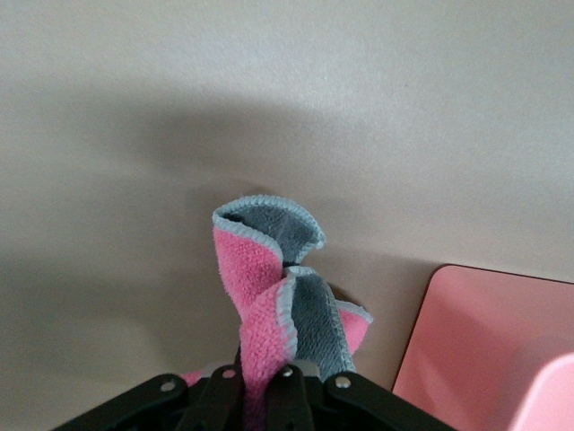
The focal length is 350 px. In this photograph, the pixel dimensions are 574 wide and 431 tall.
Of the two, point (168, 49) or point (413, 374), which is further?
point (413, 374)

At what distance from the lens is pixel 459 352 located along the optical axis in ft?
0.578

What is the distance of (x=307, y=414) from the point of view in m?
0.089

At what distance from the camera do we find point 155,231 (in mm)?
208

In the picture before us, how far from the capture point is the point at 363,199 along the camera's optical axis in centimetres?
21.3

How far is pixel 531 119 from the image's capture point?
20.6cm

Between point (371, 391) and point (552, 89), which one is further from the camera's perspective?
point (552, 89)

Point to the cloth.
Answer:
(269, 288)

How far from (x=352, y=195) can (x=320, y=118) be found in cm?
4.9

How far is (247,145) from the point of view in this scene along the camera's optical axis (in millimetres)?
198

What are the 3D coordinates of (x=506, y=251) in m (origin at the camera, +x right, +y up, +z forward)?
(0.146, -0.023, 0.231)

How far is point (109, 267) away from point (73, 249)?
2.3 centimetres

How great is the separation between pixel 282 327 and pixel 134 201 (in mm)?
132

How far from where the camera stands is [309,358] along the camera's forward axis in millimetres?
148

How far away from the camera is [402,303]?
0.235 meters

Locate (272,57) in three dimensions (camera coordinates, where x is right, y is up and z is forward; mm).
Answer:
(-9, 85, 185)

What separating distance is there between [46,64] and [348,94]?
6.30 inches

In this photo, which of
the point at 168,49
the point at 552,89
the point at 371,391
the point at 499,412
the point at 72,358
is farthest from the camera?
the point at 72,358
